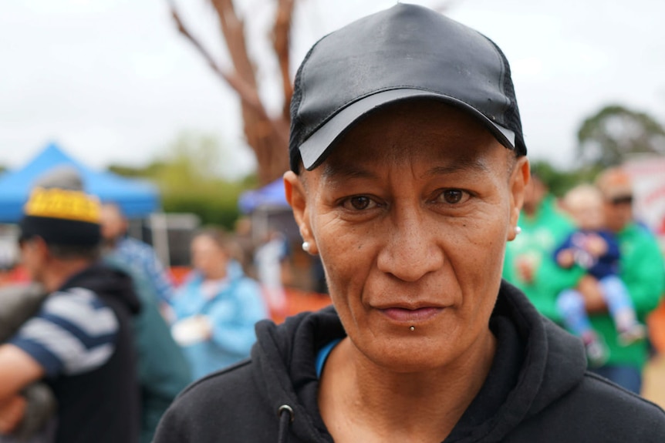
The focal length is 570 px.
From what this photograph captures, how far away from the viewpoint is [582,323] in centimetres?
390

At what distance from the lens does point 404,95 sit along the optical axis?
3.33ft

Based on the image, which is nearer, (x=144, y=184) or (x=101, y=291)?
(x=101, y=291)

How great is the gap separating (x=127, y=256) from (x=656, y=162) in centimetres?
900

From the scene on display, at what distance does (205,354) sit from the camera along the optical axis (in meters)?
4.56

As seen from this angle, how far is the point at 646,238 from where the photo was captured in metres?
4.09

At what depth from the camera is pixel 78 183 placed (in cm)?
301

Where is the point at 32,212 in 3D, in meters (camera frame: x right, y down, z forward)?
(-1.46, -0.04, 2.79)

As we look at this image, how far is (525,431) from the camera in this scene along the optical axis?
1.17 m

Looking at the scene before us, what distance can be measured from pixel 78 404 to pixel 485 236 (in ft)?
7.13

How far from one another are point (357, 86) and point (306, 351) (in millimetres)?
714

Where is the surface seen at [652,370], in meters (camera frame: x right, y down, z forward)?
(3.96, 1.85, 7.12)

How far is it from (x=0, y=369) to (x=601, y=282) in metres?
3.61

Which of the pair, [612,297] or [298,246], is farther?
[298,246]

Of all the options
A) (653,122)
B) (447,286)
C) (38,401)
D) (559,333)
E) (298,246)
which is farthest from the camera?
(653,122)

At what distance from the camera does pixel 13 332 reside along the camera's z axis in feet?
7.95

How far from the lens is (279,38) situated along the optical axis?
540 cm

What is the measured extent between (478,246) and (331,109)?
396 mm

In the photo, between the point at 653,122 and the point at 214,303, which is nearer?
the point at 214,303

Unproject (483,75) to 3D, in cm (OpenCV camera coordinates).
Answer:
(29, -28, 110)

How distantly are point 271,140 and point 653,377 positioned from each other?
646cm

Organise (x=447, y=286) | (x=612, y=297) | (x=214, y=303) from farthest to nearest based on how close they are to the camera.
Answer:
1. (x=214, y=303)
2. (x=612, y=297)
3. (x=447, y=286)

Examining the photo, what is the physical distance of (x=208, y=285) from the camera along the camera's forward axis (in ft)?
16.7
